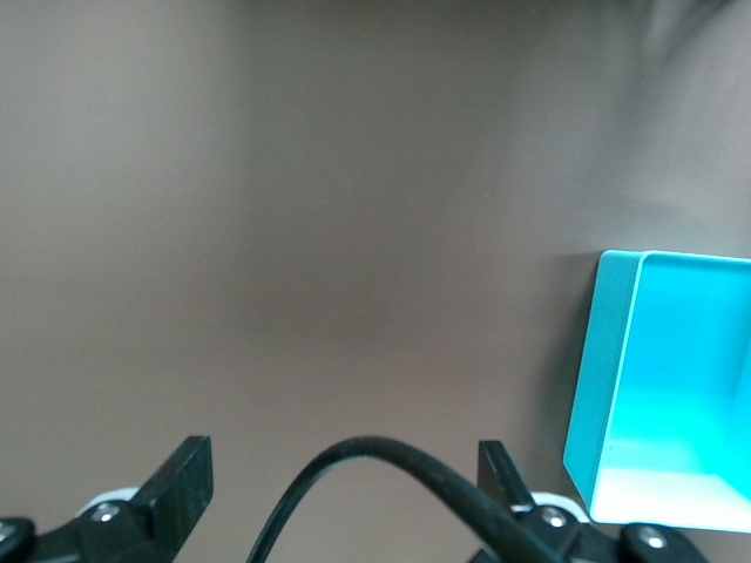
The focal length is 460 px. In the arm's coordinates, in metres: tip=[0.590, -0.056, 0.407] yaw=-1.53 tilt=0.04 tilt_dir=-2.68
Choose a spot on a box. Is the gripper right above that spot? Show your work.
Box: at (599, 365)
Going straight down, the gripper lands at: (348, 448)
Offset right in the image ≈ 0.258 m
Offset up in the image ≈ -0.081 m (measured in the arm's xy plane; from this camera angle, the point appears above the landing spot)
Image right, in the arm's axes = (cos(yaw), sin(yaw)) = (cos(-1.53), sin(-1.53)) = (0.041, -0.999)
Image up, in the arm's axes = (-sin(yaw), cos(yaw)) = (0.999, 0.041)
Move = offset right × image right + offset up × image up = 0.258 × (0.041, -0.999) + (-0.081) × (0.999, 0.041) = (-0.070, -0.261) m
Target = tip + move = (0.590, -0.056) + (-0.070, -0.261) = (0.520, -0.317) m
Length of the move = √((-0.070)² + (-0.261)²) = 0.270 m
Lined up (within 0.02 m)? 0.270 ≥ 0.02, so no
